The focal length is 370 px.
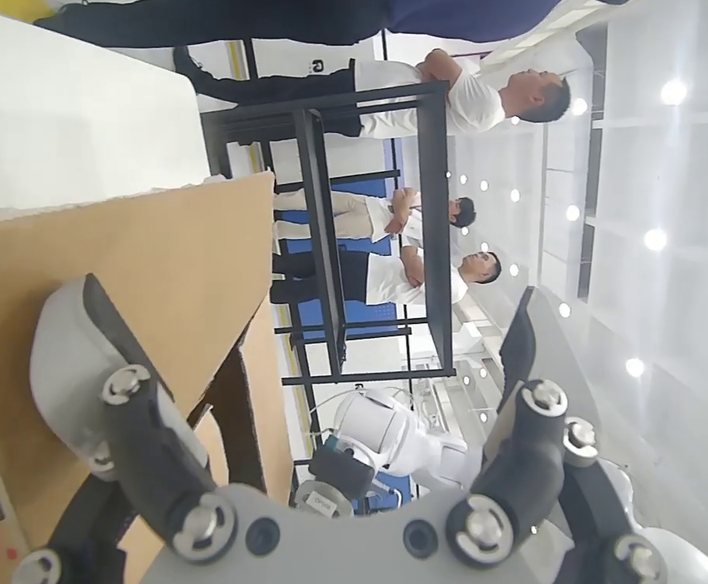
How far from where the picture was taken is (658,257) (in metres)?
4.721

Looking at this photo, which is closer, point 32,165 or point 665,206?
point 32,165

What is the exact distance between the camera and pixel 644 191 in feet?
15.220

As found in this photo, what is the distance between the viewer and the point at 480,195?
6.299 meters

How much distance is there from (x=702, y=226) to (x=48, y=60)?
5.894 metres

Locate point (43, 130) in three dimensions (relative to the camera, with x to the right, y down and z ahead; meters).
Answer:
(-0.250, -0.130, 0.274)

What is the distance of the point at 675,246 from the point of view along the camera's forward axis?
453.2cm

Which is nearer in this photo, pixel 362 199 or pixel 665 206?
pixel 362 199

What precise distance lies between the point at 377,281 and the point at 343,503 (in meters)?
1.785

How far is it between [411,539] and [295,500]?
45.0 centimetres

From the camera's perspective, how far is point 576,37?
16.737ft

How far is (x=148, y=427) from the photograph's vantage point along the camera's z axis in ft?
0.242

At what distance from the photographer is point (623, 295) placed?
516.8 centimetres

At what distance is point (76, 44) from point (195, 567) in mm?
430

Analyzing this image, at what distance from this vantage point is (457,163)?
625.1 centimetres

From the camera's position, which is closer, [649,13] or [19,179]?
[19,179]

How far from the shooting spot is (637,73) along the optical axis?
444.7 centimetres

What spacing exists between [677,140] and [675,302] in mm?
1972

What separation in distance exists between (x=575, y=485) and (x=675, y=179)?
228.65 inches

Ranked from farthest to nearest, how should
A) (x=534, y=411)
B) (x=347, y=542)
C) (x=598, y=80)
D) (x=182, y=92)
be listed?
(x=598, y=80) > (x=182, y=92) > (x=534, y=411) > (x=347, y=542)

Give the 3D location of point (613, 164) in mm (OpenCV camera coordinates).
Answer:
(3574, -1749, 4968)

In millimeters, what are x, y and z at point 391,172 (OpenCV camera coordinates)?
(299, -946, 2895)

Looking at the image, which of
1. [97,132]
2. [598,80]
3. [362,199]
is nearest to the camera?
[97,132]
